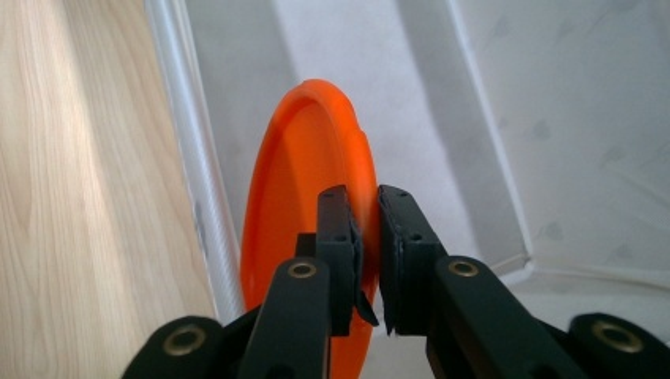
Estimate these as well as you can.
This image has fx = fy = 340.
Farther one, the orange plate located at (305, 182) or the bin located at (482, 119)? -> The bin, it's more distant.
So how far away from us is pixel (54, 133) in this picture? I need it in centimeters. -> 26.3 centimeters, roughly.
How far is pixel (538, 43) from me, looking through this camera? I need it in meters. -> It's roughly 0.287 meters from the lens.
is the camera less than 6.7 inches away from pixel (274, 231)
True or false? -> False
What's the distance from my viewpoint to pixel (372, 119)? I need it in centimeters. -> The depth is 32.2 centimeters.
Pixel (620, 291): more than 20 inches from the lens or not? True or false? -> False
